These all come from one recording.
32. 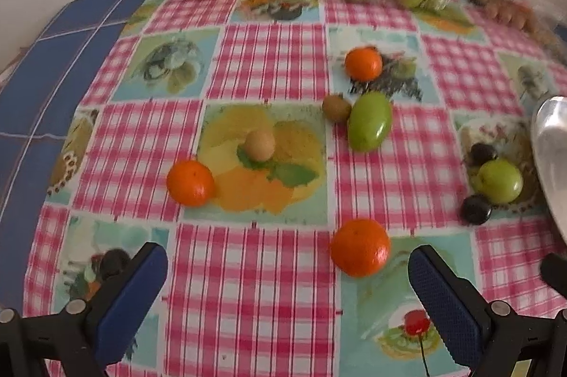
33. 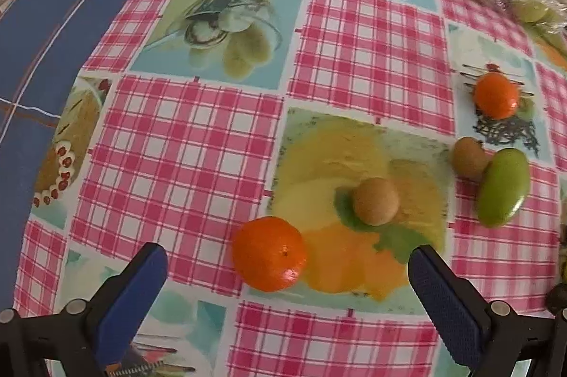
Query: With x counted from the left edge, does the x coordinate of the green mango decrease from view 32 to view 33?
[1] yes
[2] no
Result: [2]
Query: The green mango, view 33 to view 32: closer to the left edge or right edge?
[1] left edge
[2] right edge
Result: [1]
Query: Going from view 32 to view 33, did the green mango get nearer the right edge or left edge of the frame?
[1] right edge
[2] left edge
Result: [1]
